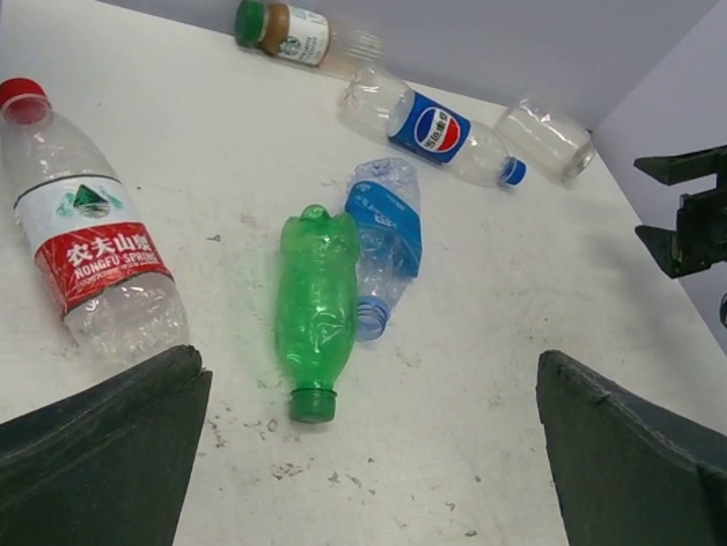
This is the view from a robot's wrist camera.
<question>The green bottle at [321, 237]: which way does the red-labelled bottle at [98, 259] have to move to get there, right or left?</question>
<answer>right</answer>
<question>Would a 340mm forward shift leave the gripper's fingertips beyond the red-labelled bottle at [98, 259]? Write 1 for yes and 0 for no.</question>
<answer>1</answer>
